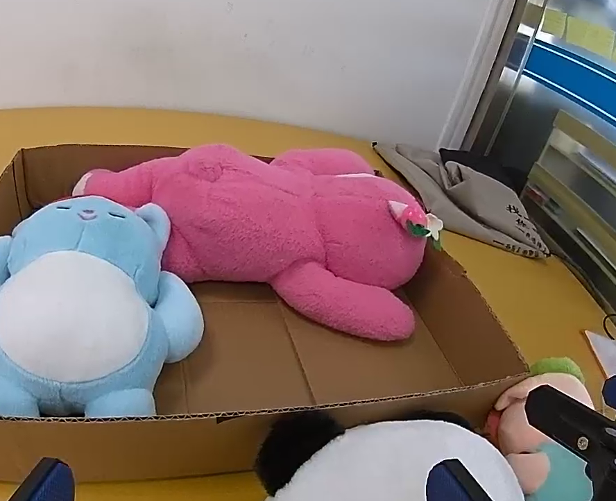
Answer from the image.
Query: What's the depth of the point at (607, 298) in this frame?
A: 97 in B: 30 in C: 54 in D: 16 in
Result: B
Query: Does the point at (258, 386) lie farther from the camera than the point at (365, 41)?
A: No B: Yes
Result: A
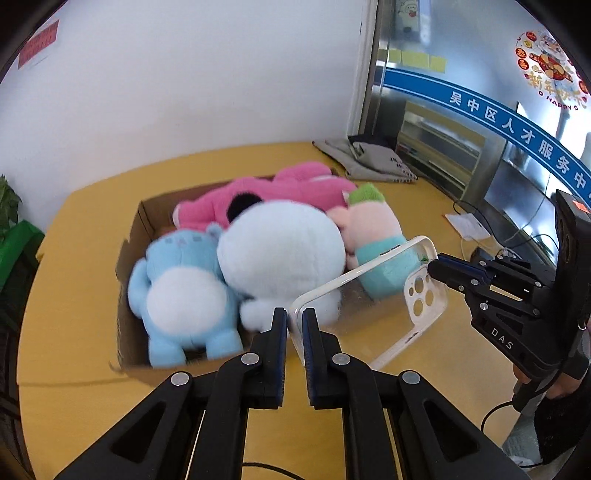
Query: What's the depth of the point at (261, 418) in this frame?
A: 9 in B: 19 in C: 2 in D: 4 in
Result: A
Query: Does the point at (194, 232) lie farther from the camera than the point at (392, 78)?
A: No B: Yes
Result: A
